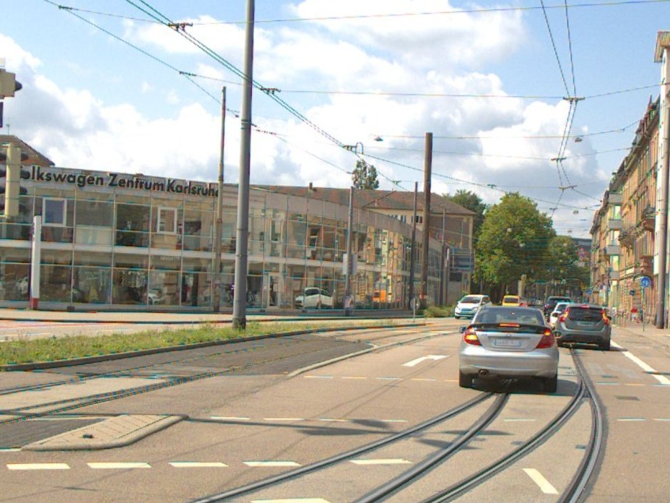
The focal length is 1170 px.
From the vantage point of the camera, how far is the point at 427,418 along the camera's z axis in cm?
1419

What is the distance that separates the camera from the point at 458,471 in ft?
33.0

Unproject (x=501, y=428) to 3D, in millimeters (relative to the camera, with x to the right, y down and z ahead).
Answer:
(1942, 1959, 13487)

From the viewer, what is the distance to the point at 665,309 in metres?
76.9

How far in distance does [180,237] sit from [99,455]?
202 ft

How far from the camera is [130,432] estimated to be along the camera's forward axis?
11285 millimetres

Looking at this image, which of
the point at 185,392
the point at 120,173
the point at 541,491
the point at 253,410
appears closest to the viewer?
the point at 541,491

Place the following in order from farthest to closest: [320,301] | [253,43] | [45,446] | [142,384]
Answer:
[320,301], [253,43], [142,384], [45,446]

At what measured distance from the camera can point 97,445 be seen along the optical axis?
35.2 feet

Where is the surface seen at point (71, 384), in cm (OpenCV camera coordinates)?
(-381, 183, 1687)

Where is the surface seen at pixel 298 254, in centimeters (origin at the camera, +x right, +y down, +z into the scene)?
(-236, 22, 7521)

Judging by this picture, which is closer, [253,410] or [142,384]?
[253,410]

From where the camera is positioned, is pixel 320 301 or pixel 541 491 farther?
pixel 320 301

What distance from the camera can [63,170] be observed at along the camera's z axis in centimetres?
6347

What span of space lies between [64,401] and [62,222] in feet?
165

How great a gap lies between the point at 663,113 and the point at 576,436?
66.7m

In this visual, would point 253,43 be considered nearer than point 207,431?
No

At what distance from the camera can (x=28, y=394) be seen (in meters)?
15.3

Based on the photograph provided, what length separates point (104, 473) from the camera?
9.34 m

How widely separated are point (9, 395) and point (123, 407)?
7.24ft

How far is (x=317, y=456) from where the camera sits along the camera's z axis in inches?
426

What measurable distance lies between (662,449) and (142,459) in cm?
536

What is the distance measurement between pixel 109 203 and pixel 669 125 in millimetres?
36261
